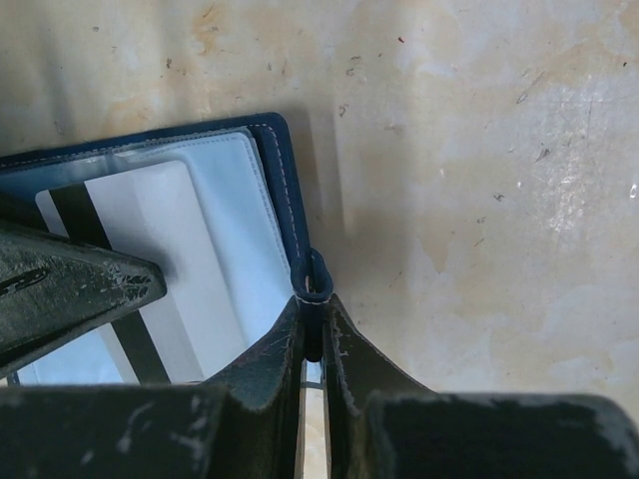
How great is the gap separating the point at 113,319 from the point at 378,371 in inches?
4.10

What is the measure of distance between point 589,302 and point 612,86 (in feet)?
0.21

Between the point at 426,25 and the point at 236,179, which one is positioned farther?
the point at 236,179

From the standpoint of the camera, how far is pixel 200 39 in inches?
5.45

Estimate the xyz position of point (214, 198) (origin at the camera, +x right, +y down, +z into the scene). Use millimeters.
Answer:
(-36, -14, 148)

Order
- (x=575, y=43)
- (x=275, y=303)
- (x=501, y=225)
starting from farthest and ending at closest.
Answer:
(x=275, y=303)
(x=501, y=225)
(x=575, y=43)

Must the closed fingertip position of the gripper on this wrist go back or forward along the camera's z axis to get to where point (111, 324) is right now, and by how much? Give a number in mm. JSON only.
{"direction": "forward", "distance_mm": 24}

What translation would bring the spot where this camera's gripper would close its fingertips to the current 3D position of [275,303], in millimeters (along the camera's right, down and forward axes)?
(-15, 2, 8)

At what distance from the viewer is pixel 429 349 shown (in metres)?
0.15

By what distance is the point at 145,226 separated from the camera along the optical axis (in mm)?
156

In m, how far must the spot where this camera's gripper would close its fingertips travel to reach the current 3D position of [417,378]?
0.05

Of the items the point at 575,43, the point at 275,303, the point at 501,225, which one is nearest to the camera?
the point at 575,43

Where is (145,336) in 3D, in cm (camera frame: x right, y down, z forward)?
(-6.9, 3.9, 17.2)

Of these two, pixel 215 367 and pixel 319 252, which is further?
pixel 215 367

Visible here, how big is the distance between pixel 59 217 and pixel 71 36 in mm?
63

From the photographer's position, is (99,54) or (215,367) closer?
(99,54)

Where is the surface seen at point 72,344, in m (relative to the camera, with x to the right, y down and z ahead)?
(-0.104, 0.044, 0.182)

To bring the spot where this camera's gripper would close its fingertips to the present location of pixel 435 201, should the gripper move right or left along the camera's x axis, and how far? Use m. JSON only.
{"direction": "right", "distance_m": 0.038}

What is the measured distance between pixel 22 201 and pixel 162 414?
15.9cm

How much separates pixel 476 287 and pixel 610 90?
0.224ft

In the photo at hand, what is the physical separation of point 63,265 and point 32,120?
67mm

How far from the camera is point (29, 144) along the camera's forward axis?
0.17m

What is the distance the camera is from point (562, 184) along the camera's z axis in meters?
0.12

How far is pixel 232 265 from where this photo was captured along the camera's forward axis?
0.512ft

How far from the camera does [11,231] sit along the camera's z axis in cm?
13.2

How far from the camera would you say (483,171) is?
0.425ft

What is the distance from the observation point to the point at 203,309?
16.5 centimetres
